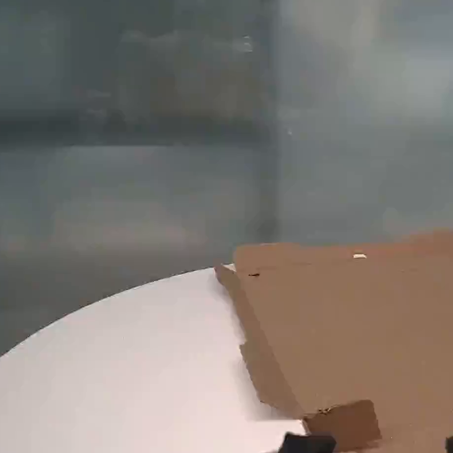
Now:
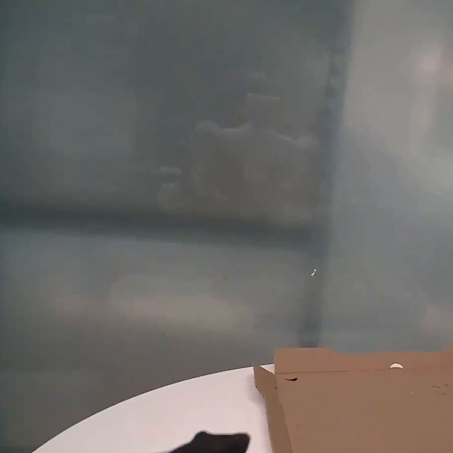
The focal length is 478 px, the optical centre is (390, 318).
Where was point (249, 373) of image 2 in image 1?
[210, 273]
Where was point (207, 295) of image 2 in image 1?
[158, 207]
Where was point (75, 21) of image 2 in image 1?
out of view
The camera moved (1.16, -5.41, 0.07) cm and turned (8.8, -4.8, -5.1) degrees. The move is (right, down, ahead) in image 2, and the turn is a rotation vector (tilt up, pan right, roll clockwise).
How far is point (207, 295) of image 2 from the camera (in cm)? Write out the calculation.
In image 1: (158, 207)
Lens distortion: too large to triangulate
Depth by eye ≈ 82.4 cm
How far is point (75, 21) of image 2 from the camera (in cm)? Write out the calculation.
In image 1: out of view, so can't triangulate
Depth by eye ≈ 63.0 cm
